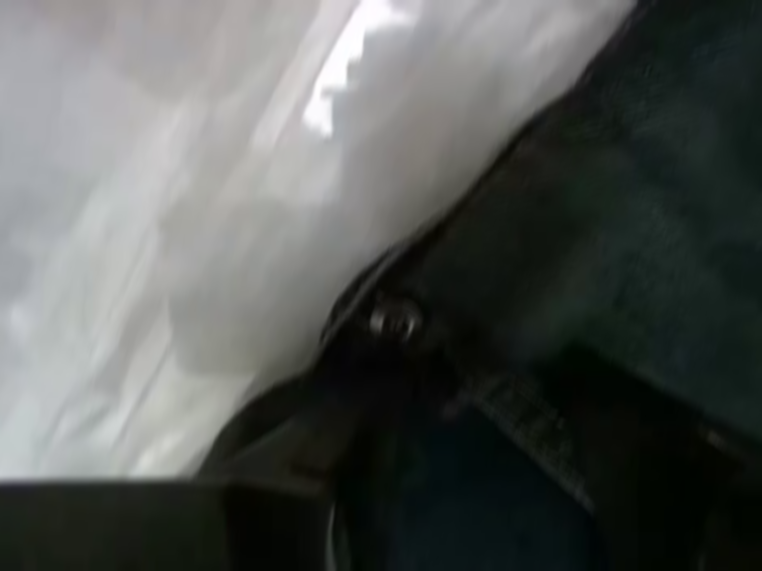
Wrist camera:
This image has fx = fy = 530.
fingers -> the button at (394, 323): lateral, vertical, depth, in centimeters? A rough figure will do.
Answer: Left by 2 centimetres, up by 1 centimetre, forward by 0 centimetres.
